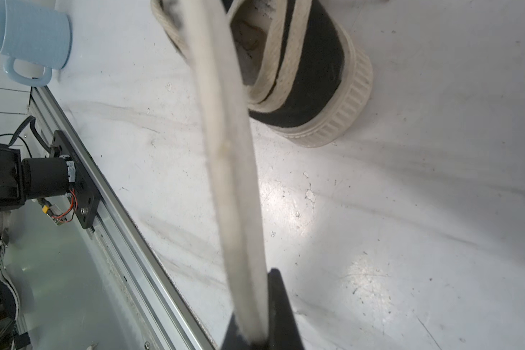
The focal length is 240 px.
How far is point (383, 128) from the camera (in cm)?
15.9
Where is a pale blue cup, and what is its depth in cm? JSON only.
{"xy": [31, 28], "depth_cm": 41.2}
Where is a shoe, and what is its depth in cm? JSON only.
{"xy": [307, 73], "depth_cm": 12.1}
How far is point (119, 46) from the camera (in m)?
0.35
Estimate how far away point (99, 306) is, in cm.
36.7
